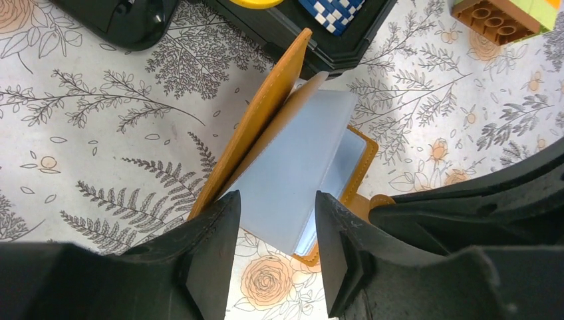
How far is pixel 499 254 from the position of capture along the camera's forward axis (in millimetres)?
33

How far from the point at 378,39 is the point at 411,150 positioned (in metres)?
0.096

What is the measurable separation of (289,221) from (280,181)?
0.027 m

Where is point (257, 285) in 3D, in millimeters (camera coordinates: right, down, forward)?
(-19, 89, 208)

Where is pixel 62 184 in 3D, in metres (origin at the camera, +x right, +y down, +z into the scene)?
(-0.132, 0.013, 0.168)

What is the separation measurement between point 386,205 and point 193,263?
14.0cm

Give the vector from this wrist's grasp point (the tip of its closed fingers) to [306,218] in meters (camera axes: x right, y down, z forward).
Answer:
(0.017, 0.018, 0.042)

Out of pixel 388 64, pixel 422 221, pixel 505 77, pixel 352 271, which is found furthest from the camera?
pixel 505 77

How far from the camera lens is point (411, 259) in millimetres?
62

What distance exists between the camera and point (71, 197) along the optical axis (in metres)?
0.170

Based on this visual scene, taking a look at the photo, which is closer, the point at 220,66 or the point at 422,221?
the point at 422,221

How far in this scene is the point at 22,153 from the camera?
162mm

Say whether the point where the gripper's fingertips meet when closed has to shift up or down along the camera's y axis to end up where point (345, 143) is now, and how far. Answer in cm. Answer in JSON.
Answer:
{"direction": "up", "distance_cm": 3.3}

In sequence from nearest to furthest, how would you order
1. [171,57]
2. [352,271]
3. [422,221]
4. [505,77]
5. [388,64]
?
[352,271] < [422,221] < [171,57] < [388,64] < [505,77]

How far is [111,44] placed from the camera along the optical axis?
16.6 centimetres

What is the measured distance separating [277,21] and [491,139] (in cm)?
24.1

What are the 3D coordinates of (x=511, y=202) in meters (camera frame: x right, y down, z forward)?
(0.092, 0.016, 0.114)

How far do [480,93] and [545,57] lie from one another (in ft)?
0.312

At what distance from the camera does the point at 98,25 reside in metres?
0.158

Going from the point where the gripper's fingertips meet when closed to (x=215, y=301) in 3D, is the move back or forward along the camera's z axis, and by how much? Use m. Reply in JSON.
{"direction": "back", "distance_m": 0.054}

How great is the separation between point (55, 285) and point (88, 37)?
0.186 metres

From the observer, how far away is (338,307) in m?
0.097

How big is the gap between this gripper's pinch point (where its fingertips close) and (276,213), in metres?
0.046

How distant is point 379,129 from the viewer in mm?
233

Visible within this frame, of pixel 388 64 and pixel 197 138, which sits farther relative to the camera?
pixel 388 64

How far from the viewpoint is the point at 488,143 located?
0.270m

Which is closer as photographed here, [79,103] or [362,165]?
[79,103]
